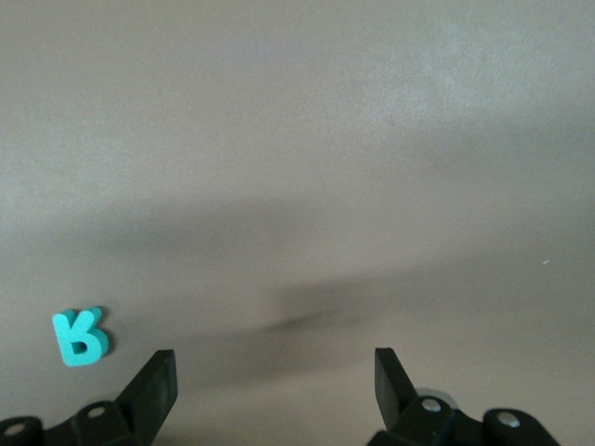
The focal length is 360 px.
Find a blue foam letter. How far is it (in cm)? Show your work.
Pixel: (84, 344)
Edge pixels: (76, 315), (87, 364)
Span in pixels = √((87 - 76)² + (364 - 315)²) = 50 px
Actual span ≈ 3.1 cm
Depth = focal length × actual span / span in pixels = 360 × 3.1 / 50 = 22.3 cm
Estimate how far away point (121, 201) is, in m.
0.204
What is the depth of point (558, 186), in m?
0.199
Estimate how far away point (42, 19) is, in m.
0.188
